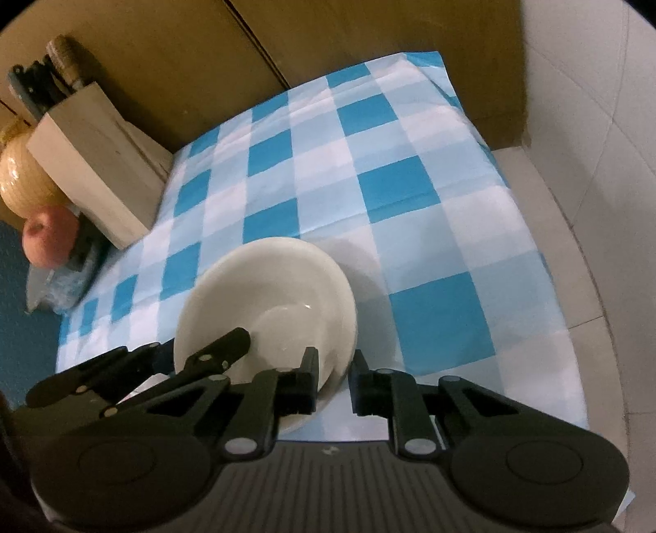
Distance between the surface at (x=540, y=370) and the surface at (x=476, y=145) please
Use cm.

They're about 17.8 centimetres apart.

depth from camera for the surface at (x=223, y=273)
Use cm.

Somewhere near 16.7 centimetres.

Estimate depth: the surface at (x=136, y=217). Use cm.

That's 31.2 centimetres.

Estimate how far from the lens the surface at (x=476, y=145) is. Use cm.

21.0 centimetres or so.

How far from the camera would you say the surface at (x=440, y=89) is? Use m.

About 0.255 metres from the camera.

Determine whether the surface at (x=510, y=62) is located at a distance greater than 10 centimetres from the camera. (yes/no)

Yes

